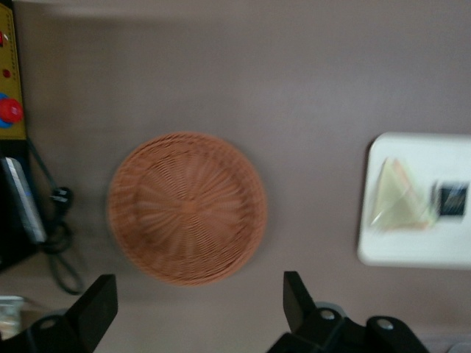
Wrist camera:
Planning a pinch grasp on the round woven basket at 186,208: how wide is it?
My estimate is 291 mm.
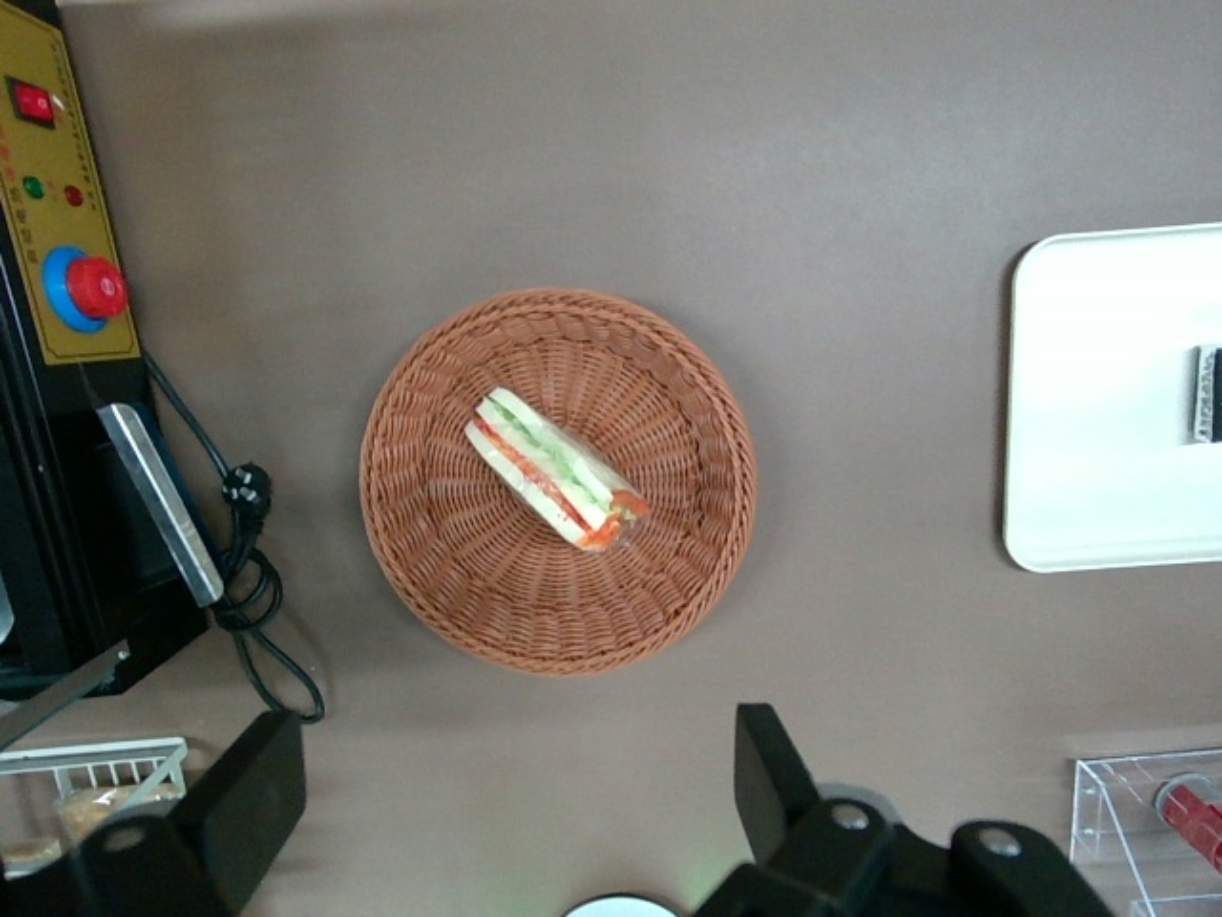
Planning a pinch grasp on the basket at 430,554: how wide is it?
My estimate is 291 mm.
